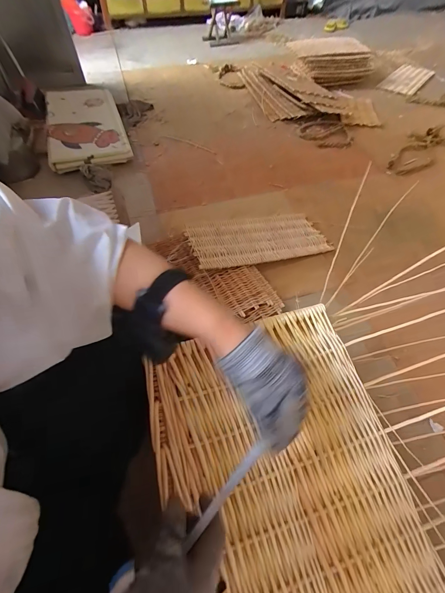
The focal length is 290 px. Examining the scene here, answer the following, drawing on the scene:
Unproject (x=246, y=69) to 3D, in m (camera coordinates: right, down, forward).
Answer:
(0.167, -1.569, 2.010)

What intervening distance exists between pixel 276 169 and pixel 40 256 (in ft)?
4.578

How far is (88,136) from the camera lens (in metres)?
1.350

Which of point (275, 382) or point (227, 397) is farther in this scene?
point (227, 397)

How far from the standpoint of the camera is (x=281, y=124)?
1674mm

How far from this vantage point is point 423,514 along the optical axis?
384 mm

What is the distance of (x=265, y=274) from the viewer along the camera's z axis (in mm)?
1058

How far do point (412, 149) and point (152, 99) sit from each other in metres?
1.512

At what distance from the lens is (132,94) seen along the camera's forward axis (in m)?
1.854

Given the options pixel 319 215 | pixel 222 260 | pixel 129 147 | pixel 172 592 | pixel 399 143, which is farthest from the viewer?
pixel 399 143

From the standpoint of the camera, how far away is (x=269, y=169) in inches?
57.23

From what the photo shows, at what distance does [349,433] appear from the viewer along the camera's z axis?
42.4 cm

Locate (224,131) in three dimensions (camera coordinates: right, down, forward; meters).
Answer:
(0.011, -0.910, 1.606)

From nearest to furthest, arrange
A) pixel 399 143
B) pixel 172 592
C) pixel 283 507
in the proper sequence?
pixel 172 592
pixel 283 507
pixel 399 143

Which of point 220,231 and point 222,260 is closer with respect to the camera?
point 222,260

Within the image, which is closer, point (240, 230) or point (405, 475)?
point (405, 475)

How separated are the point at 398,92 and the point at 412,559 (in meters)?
2.351

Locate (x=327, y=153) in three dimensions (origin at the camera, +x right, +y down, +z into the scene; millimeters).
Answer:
(559, -766, 1557)

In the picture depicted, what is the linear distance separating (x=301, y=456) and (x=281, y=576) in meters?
0.133

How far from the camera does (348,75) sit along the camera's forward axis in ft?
6.084

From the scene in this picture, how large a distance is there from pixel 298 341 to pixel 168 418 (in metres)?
0.234

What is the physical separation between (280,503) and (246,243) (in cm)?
84.1

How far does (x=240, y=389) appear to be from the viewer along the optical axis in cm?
44.2
